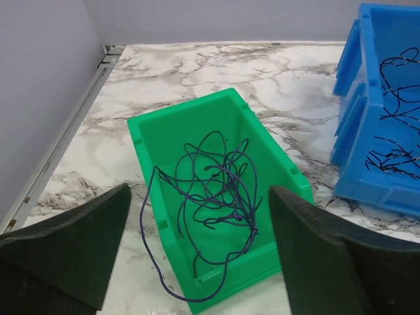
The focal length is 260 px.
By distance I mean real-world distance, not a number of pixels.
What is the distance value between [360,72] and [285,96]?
5.20 inches

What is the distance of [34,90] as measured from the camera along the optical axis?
36.7 centimetres

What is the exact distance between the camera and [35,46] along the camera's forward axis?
0.37 metres

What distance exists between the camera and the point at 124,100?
15.85 inches

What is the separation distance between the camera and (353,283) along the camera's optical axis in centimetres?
6.5

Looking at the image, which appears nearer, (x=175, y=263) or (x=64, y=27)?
(x=175, y=263)

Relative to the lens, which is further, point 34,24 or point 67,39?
point 67,39

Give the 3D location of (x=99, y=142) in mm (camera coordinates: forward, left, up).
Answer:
(350, 153, 24)

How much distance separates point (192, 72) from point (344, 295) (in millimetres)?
422

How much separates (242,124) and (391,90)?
26.3 centimetres

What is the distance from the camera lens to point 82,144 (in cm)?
34.9

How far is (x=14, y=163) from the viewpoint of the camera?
13.23 inches

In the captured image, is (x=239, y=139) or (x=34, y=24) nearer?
(x=239, y=139)

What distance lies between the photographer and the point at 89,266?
0.318ft

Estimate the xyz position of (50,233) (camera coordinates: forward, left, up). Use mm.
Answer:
(77, 49, -22)

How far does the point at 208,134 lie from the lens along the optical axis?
0.30 m

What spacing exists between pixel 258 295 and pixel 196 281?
7.1cm
